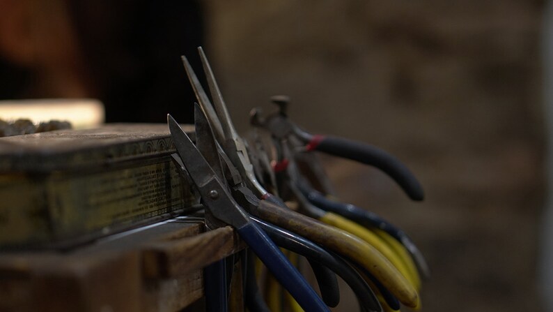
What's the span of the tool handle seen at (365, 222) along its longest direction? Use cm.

9.4

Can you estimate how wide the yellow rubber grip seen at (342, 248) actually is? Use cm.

1.1

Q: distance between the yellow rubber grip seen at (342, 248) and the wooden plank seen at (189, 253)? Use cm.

8.1

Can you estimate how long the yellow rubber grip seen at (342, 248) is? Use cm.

8.9

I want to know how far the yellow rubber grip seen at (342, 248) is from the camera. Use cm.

47.7

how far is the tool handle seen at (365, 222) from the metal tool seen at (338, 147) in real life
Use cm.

4.8

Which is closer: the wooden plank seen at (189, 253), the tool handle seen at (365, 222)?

wooden plank

